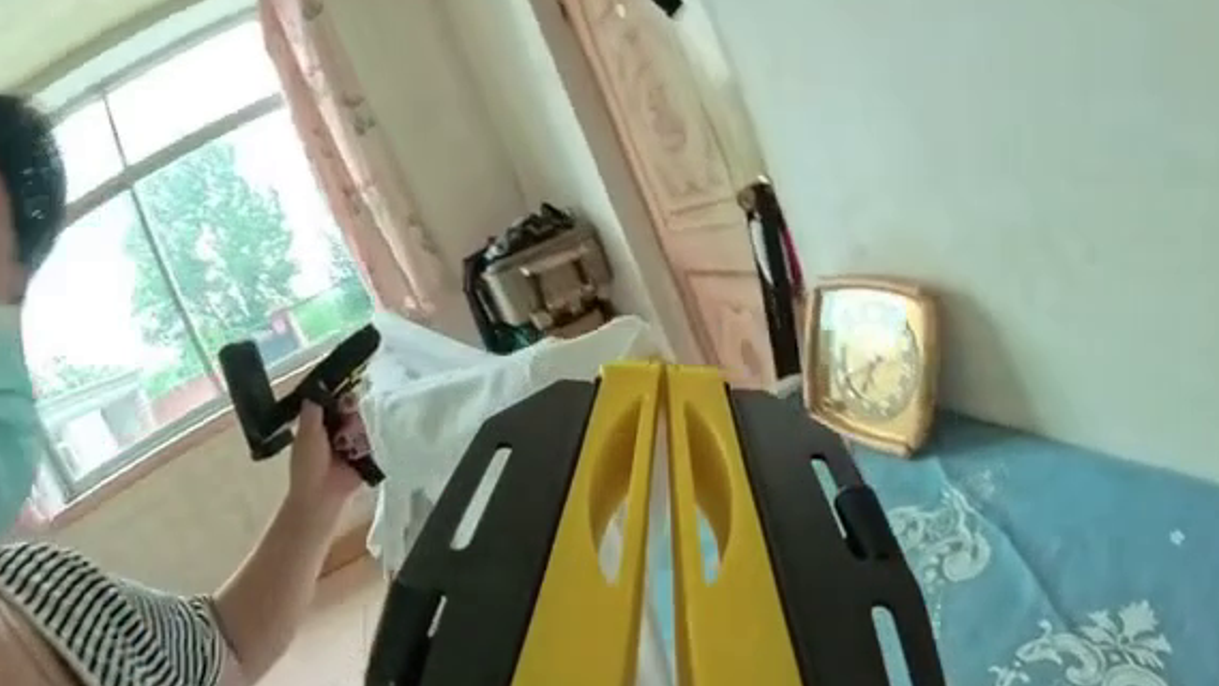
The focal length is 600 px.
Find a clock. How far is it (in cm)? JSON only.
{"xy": [875, 361], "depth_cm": 140.8}
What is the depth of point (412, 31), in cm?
310.5
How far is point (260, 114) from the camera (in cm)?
314.4
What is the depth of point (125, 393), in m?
3.05
